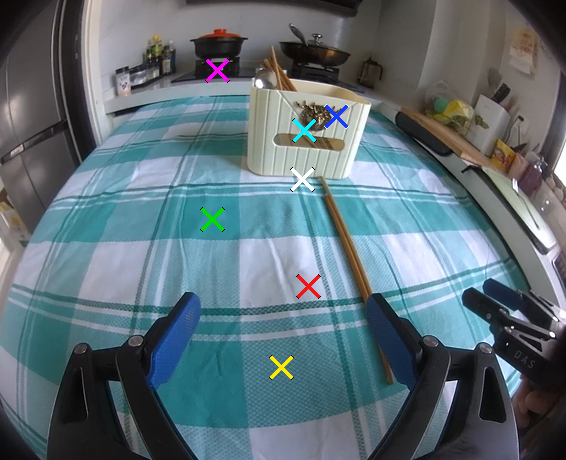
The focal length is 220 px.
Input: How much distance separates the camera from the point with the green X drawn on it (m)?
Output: 0.235
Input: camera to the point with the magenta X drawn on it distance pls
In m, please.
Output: 0.697
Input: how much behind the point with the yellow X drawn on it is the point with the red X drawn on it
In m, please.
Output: 0.052
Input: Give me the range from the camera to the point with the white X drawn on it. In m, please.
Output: 0.310
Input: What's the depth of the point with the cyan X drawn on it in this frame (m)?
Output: 0.257
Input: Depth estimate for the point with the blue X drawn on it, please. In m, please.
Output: 0.244
